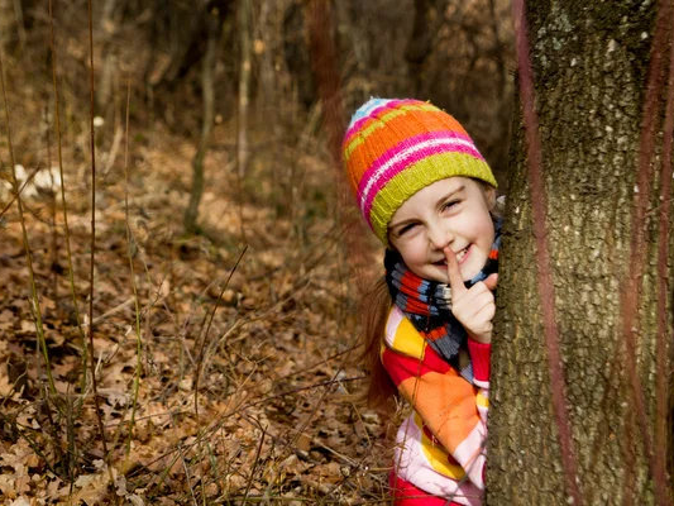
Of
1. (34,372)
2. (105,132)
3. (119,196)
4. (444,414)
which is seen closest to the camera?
(444,414)

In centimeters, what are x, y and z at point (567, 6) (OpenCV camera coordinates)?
(56, -60, 179)

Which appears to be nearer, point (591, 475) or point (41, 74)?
point (591, 475)

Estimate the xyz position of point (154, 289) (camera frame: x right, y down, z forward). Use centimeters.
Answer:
(-118, 23, 480)

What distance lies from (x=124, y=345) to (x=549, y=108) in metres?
2.81

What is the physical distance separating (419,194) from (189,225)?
175 inches

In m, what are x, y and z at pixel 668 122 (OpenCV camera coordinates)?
(0.77, -0.30, 1.72)

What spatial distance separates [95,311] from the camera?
4.29m

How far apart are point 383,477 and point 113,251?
11.4ft

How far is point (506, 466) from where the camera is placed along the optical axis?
1.99 meters

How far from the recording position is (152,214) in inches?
259

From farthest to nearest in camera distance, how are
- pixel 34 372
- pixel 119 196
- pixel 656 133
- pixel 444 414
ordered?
1. pixel 119 196
2. pixel 34 372
3. pixel 444 414
4. pixel 656 133

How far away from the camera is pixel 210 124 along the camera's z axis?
632 centimetres

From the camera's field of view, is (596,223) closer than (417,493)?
Yes

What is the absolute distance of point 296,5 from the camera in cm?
927

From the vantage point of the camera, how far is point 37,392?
3189 millimetres

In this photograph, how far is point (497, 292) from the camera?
200 centimetres

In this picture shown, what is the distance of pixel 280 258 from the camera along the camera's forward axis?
5948mm

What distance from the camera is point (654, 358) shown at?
1.81 m

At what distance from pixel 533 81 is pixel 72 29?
9.58m

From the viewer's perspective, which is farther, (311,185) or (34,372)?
(311,185)

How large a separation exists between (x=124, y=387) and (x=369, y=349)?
1.51m

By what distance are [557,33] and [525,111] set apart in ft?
0.66
